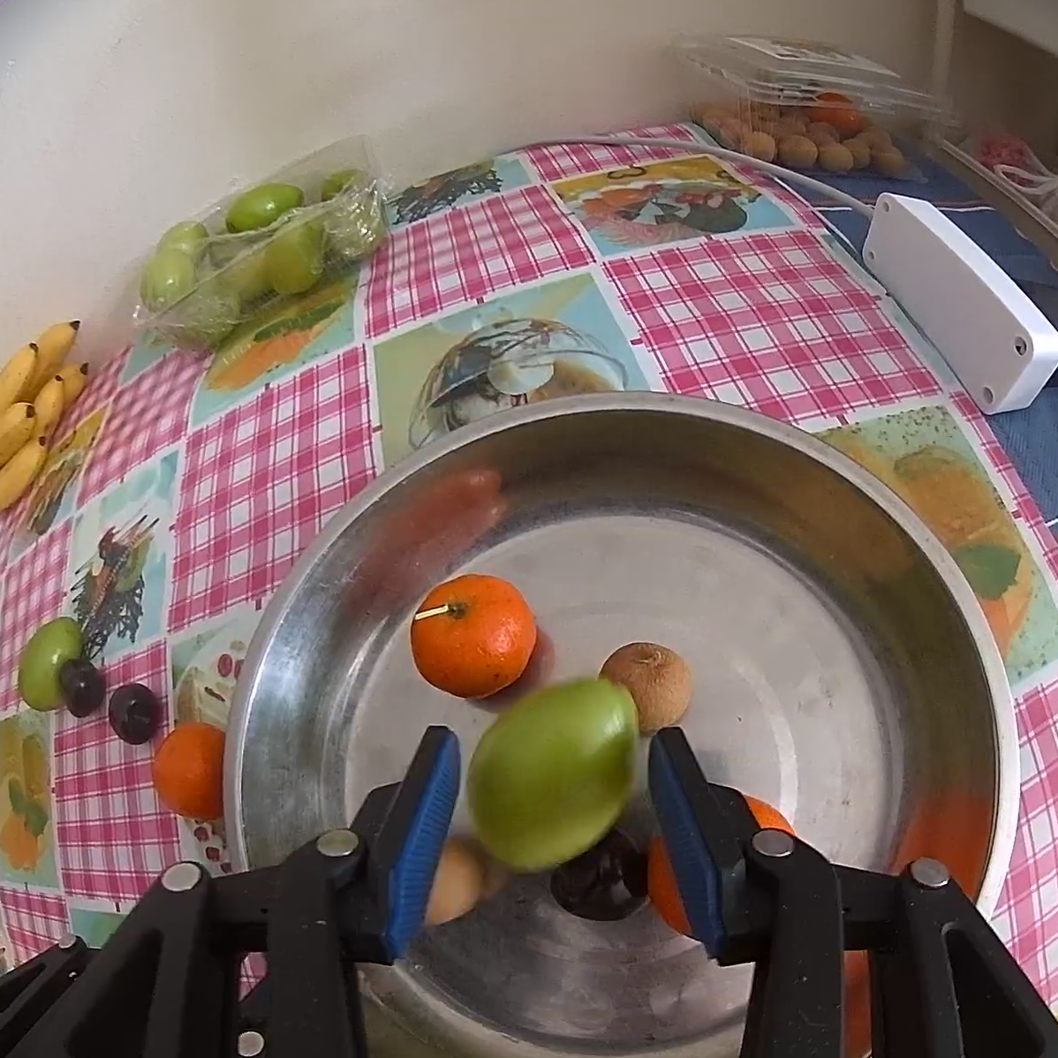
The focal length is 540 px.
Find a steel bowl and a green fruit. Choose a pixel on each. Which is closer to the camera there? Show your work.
Steel bowl: at (835, 642), depth ≈ 15.3 cm
Green fruit: at (550, 769), depth ≈ 12.2 cm
Compare the depths: 12.2 < 15.3
Closer: green fruit
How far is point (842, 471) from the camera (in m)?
0.141
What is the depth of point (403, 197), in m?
0.315
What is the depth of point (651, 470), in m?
0.173
